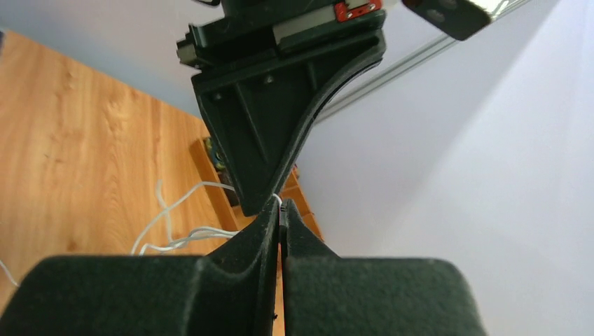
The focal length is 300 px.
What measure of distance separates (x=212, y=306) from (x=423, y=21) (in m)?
0.849

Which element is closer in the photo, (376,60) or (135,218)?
(376,60)

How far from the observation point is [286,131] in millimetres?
166

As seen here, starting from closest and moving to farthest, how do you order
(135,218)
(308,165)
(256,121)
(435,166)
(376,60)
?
(376,60), (256,121), (135,218), (435,166), (308,165)

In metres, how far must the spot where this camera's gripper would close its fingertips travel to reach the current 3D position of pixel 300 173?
0.802

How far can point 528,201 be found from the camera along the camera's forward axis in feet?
2.027

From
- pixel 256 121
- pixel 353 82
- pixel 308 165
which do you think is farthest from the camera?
pixel 308 165

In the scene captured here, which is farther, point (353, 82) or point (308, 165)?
point (308, 165)

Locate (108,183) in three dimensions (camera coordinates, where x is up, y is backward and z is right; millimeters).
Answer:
(-28, -493, -307)

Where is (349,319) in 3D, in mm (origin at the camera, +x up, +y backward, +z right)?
(-15, -30, 5)

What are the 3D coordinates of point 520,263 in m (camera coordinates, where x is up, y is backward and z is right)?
(-0.195, -0.599, 0.454)

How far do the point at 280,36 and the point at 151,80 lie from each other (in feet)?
2.127

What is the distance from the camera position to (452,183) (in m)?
0.706

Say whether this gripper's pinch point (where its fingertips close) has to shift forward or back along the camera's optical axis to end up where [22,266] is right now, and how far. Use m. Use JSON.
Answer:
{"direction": "forward", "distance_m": 0.209}

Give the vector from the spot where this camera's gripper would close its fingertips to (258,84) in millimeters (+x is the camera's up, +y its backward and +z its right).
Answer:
(63, -9, -13)

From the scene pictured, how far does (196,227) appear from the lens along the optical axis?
60.6 cm

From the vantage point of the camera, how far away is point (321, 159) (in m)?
0.922

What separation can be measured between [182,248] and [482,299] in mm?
611

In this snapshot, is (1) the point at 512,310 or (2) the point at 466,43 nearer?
(1) the point at 512,310

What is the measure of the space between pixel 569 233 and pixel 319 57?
0.692m

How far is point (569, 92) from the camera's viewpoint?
62.9 centimetres

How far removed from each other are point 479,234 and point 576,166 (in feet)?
0.728

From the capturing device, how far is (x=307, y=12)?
0.133 metres

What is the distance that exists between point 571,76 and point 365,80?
451 millimetres

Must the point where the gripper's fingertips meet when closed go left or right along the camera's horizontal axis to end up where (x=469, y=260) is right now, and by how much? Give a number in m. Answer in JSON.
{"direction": "right", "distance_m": 0.386}

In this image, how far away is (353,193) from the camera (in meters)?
0.836

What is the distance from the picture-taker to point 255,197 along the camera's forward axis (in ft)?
0.587
